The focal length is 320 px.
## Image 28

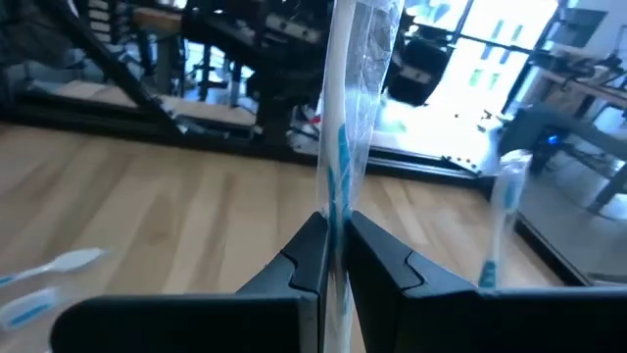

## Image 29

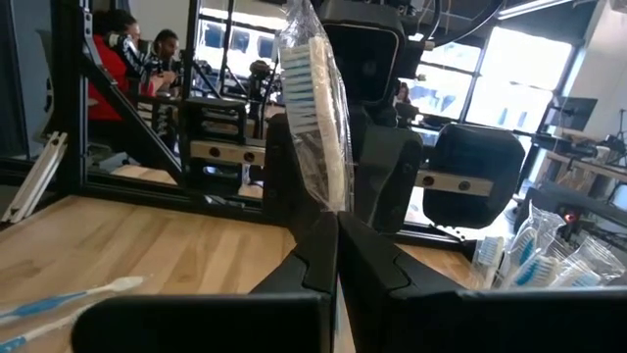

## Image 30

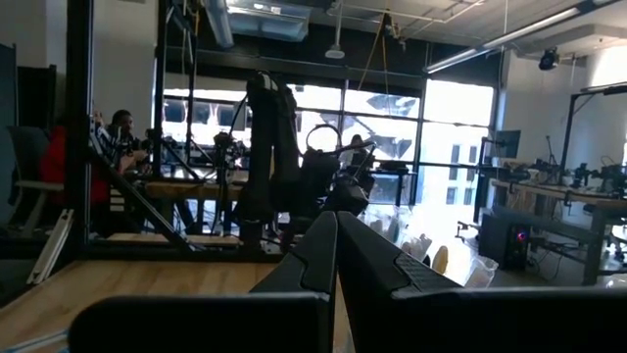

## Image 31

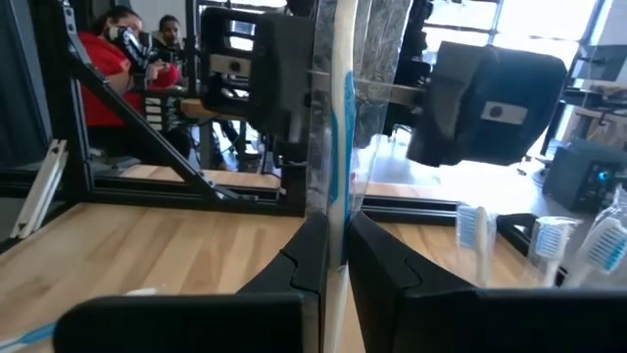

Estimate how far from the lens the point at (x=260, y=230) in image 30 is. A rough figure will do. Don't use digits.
Seventy-two centimetres
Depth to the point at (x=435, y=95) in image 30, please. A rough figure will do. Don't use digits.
Four hundred fifty-seven centimetres
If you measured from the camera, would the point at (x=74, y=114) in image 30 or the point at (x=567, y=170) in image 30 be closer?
The point at (x=74, y=114) in image 30
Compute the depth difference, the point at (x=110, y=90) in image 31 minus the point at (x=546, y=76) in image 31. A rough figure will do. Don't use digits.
Thirty-three centimetres
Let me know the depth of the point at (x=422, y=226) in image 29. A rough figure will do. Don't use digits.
Sixty-five centimetres
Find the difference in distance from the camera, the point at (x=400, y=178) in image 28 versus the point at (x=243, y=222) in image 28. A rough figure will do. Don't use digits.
Seventeen centimetres
